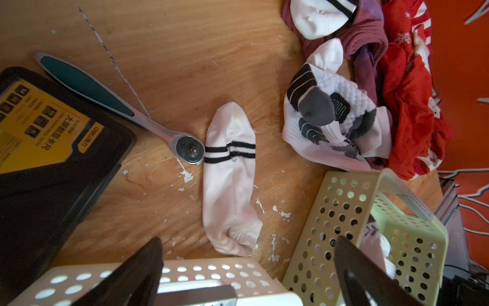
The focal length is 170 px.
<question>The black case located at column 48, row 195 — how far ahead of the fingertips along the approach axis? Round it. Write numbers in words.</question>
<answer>three centimetres</answer>
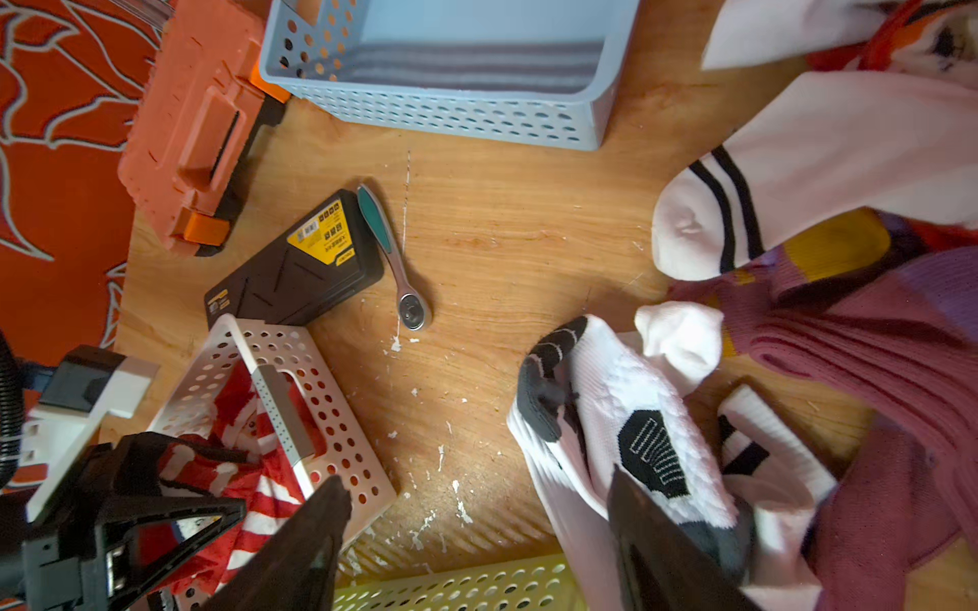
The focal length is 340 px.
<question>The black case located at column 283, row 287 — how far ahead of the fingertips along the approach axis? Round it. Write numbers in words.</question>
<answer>twenty-six centimetres</answer>
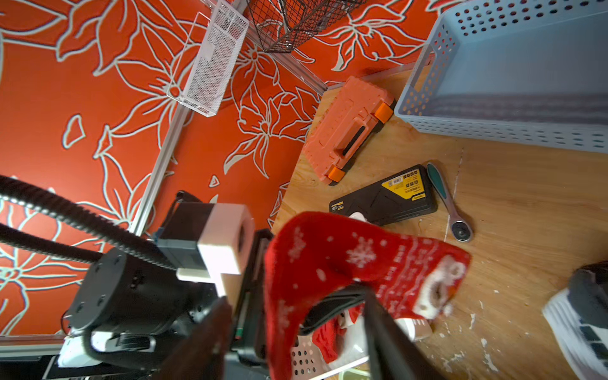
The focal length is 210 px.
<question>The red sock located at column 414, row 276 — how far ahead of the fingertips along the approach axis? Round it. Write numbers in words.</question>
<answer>five centimetres</answer>
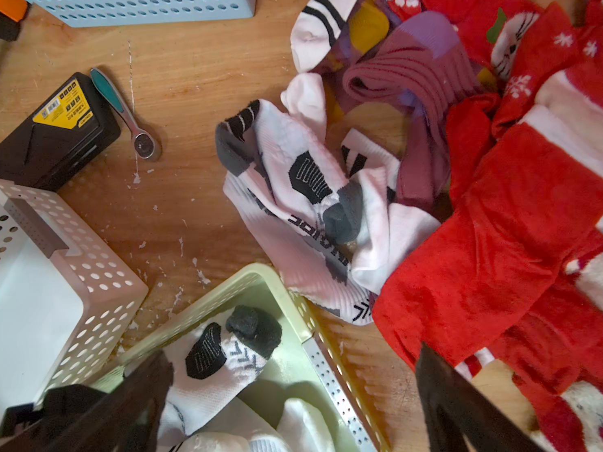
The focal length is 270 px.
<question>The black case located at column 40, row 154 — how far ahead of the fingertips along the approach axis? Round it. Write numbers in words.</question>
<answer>twenty-seven centimetres</answer>
